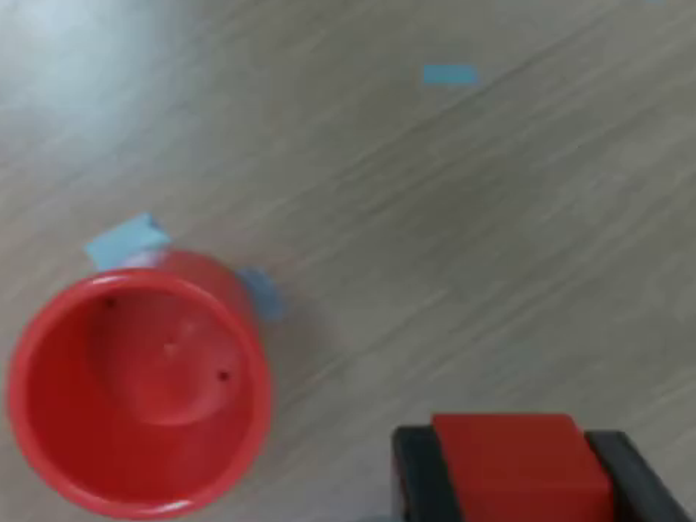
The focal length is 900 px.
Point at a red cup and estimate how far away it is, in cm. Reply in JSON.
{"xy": [141, 377], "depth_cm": 40.0}
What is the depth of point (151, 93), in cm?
38.8
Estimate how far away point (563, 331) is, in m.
0.41
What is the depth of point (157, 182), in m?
0.39
